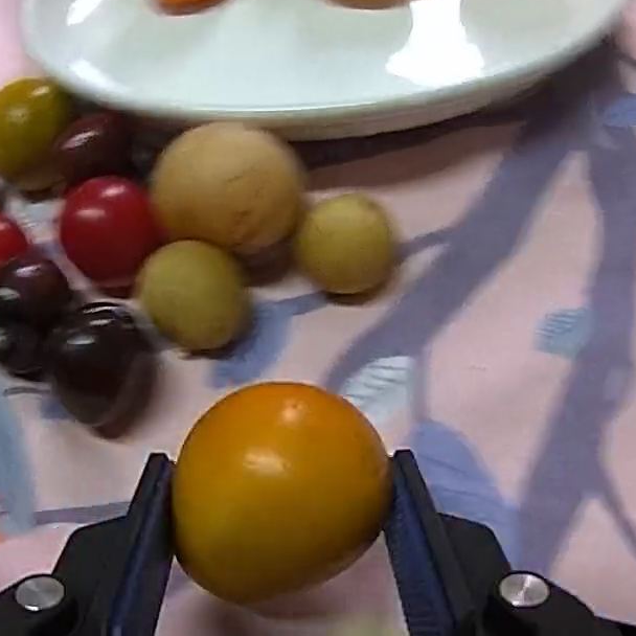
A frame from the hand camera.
the orange fruit physical width: 3.8 centimeters
the orange fruit or the white plate farther away: The white plate
